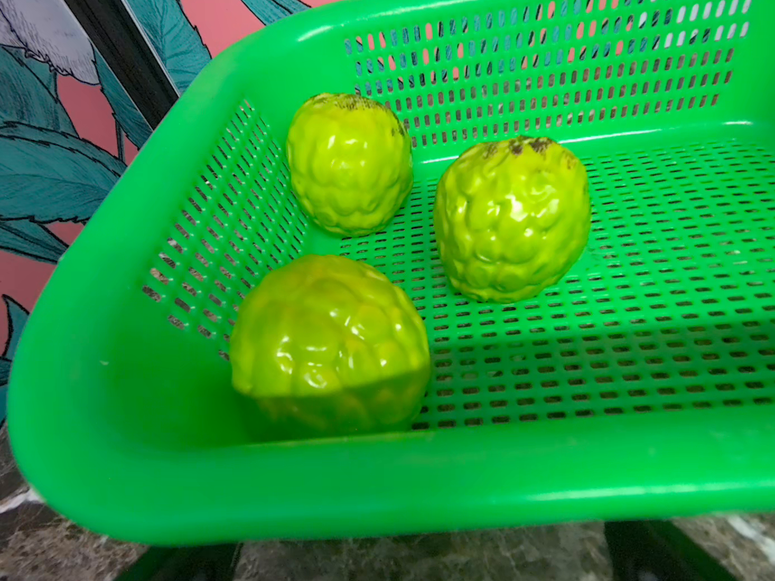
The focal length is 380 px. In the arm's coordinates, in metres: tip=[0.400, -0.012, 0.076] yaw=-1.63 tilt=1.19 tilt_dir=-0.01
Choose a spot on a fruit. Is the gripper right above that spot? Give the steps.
Fruit: at (513, 189)
Where the gripper would land: (442, 550)
Offset right in the picture ≈ 0.041 m
Offset up in the picture ≈ 0.108 m
Picture right, in the arm's axes = (cos(yaw), sin(yaw)) = (cos(-1.63), sin(-1.63)) = (-0.059, -0.998)
Picture up, in the arm's axes = (-sin(yaw), cos(yaw)) = (0.998, -0.059)
Move = offset right · picture right + offset up · picture up = 0.041 · (-0.059, -0.998) + 0.108 · (0.998, -0.059) = (0.105, -0.047) m
Target = tip + move = (0.400, -0.012) + (0.105, -0.047) = (0.505, -0.059) m
Length of the move = √(0.105² + (-0.047)²) = 0.115 m
Lined up (within 0.02 m)? 0.115 ≥ 0.02, so no
